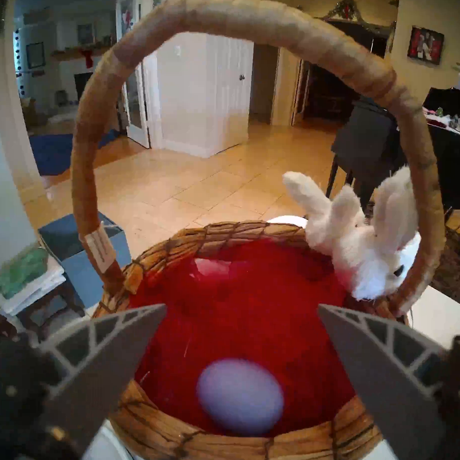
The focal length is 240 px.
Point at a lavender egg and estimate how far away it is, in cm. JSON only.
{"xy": [240, 397], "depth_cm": 12.1}
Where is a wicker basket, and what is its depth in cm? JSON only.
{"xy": [233, 453], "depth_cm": 10.1}
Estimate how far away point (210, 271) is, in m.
0.24
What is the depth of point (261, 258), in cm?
25.1
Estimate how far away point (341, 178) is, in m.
2.75
